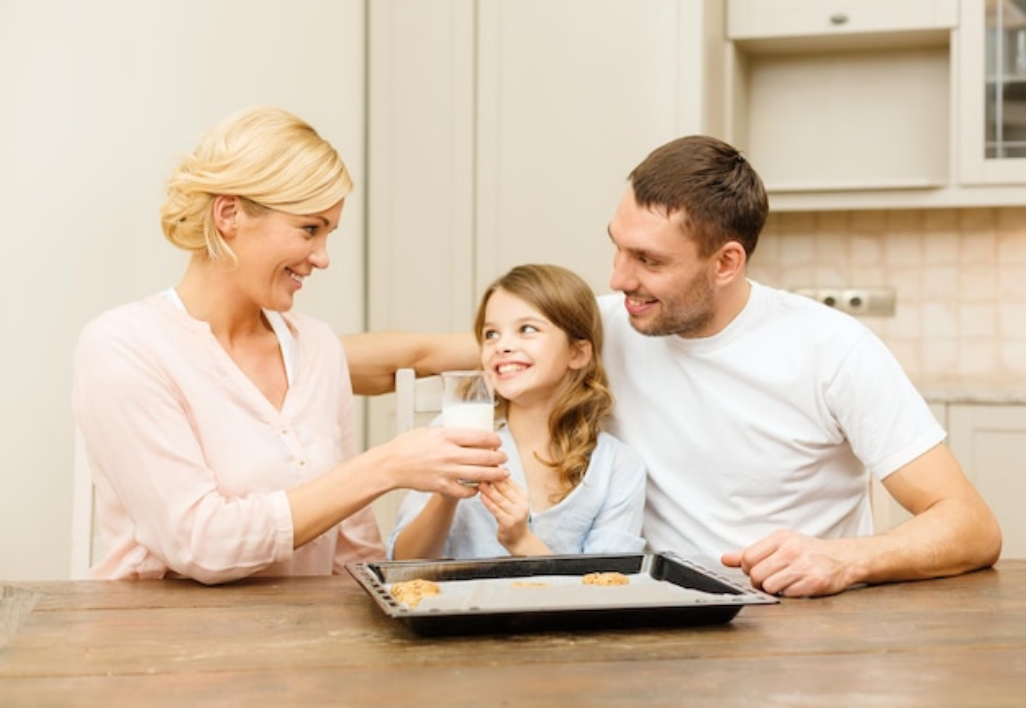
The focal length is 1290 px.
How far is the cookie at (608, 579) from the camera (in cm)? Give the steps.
Opposite edges: (582, 579), (629, 579)
Real span ≈ 5.9 cm
Apparent span = 629 - 582 = 47 px
Depth = focal length · real span / apparent span = 1290 · 5.9 / 47 = 161.9 cm
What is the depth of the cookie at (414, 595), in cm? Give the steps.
Opposite edges: (390, 595), (440, 588)
Real span ≈ 5.8 cm
Apparent span = √((440 - 390)² + (595 - 588)²) = 50 px
Depth = focal length · real span / apparent span = 1290 · 5.8 / 50 = 149.6 cm
